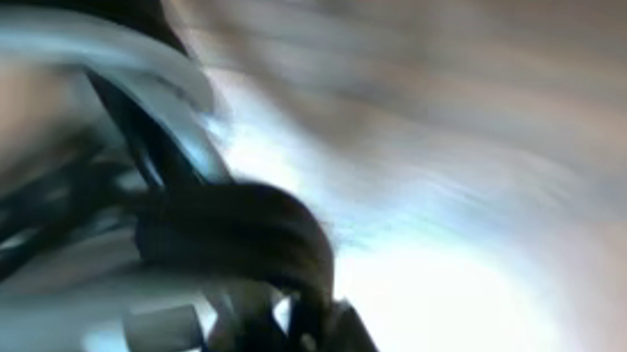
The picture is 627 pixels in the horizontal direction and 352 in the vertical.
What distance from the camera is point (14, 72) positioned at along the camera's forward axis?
176 mm

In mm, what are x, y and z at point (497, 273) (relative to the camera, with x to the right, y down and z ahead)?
(44, 23, 183)

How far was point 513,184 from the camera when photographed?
177mm

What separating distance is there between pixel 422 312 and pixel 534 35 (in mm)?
73

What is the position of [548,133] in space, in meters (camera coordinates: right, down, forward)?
(0.053, -0.010, 0.172)

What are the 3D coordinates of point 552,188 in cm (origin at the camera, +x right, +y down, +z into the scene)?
(5.5, 0.3, 17.5)

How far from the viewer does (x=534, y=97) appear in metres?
0.171

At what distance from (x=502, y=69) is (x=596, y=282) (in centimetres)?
5.4

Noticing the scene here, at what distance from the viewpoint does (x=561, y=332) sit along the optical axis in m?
0.183

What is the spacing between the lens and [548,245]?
0.586 ft

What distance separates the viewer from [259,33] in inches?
7.13

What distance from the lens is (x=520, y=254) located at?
18.1cm

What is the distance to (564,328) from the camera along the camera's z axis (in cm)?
18.3

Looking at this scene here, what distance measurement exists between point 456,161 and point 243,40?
60 mm

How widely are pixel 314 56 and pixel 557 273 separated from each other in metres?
0.077

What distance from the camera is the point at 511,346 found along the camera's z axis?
0.614 ft
